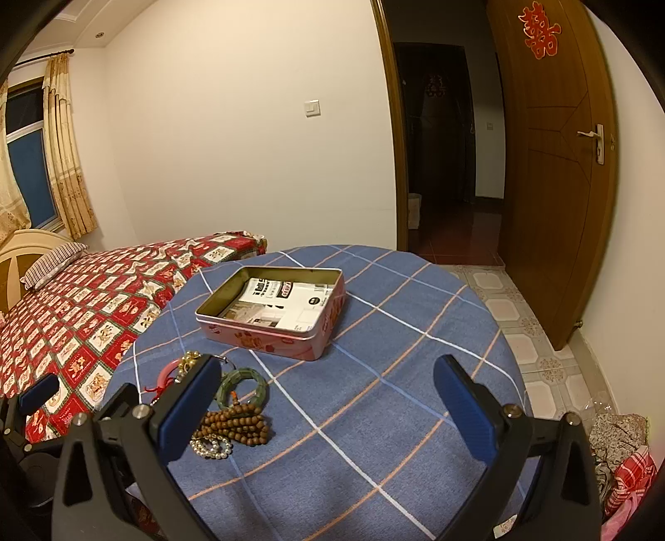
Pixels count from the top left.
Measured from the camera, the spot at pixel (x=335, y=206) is 151.6 cm away.
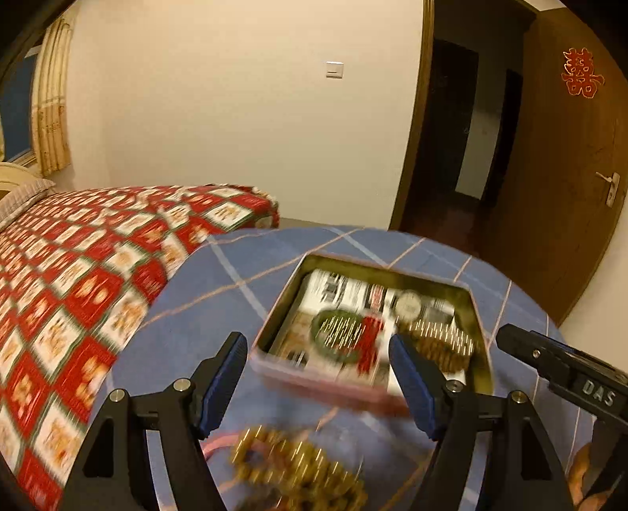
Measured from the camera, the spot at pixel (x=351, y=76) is 101.5 cm away.
